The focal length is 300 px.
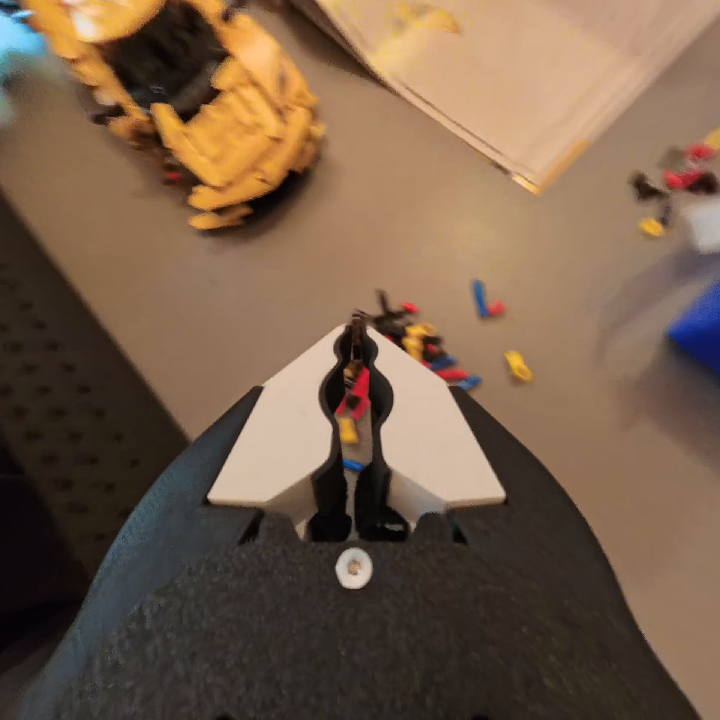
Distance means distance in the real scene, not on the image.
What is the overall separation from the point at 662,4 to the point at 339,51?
22.4 cm

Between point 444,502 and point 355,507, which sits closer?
point 444,502

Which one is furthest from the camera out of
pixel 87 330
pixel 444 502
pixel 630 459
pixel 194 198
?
pixel 87 330

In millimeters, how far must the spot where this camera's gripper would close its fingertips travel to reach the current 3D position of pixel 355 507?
118

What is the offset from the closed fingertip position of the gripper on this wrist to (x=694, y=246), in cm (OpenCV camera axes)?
(20.6, -5.4, 3.3)

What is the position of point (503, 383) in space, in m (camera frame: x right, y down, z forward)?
(0.091, 0.015, 0.192)

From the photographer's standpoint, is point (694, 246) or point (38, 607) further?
point (38, 607)

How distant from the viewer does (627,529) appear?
0.172 m

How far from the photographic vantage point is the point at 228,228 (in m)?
0.234

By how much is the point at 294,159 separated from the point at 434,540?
24.1cm

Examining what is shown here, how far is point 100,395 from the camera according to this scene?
8.26 inches

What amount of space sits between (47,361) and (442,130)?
1.083ft

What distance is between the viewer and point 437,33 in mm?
224

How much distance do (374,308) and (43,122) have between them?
352 millimetres

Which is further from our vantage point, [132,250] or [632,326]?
[132,250]

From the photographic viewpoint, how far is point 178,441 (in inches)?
8.26

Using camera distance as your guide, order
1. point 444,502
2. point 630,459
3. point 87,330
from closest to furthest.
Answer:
1. point 444,502
2. point 630,459
3. point 87,330

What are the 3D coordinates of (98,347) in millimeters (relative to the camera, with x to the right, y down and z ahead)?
(-194, -10, 223)

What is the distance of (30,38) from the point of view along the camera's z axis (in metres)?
0.289

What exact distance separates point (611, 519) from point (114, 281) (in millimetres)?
381

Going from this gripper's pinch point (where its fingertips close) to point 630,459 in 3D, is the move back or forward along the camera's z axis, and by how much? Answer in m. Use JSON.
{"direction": "forward", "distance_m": 0.024}

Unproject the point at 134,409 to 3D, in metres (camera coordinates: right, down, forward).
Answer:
(-0.157, 0.034, 0.210)

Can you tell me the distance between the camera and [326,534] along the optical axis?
0.638ft

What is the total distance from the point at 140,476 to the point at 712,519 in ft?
1.118

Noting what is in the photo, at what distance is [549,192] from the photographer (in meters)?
0.203

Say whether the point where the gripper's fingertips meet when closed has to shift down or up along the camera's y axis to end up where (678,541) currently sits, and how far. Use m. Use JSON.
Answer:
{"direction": "down", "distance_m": 0.116}

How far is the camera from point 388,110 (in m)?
0.227
